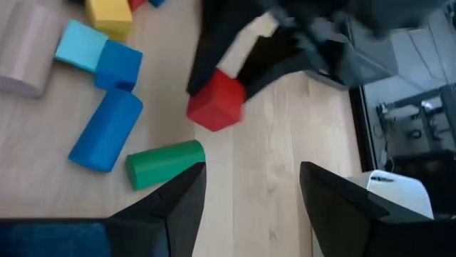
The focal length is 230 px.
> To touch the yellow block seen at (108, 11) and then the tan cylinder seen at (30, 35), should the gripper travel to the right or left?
left
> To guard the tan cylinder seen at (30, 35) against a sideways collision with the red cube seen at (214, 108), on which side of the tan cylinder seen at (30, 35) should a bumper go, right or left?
right
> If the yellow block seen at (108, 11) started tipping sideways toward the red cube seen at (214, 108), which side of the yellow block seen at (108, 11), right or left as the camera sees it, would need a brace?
right
